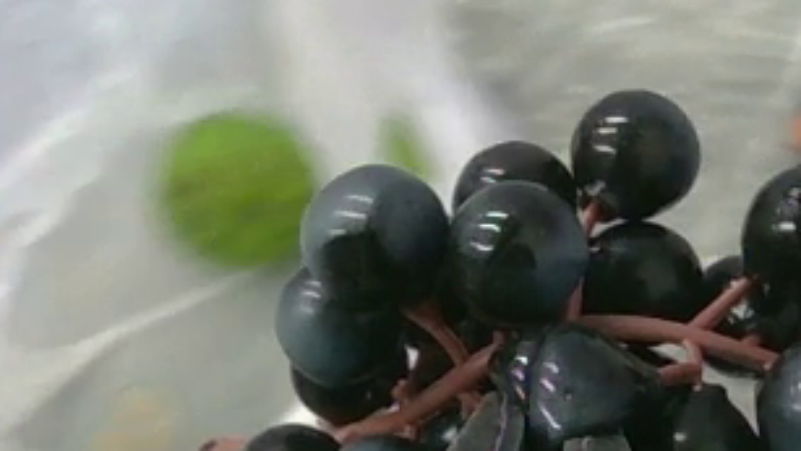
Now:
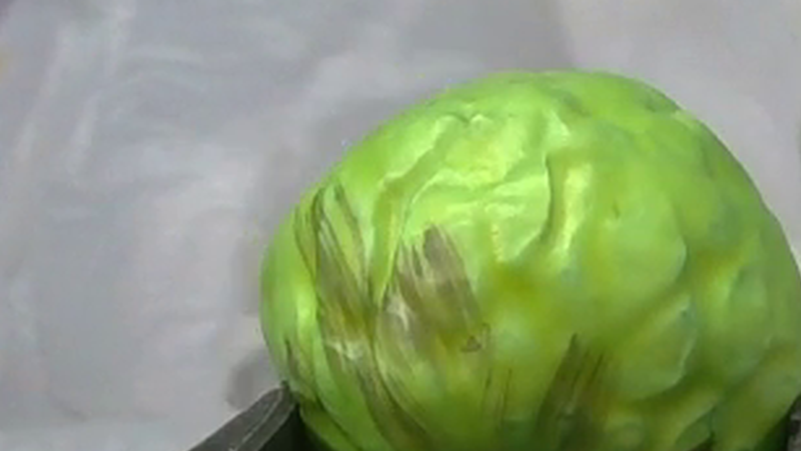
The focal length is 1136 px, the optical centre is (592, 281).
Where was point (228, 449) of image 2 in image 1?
on the gripper
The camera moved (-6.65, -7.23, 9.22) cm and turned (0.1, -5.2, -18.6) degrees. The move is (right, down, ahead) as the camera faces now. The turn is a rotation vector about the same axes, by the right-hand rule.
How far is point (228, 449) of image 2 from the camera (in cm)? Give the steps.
Same point in image 1: it moves with the camera, so can't triangulate
Depth by eye ≈ 12.1 cm
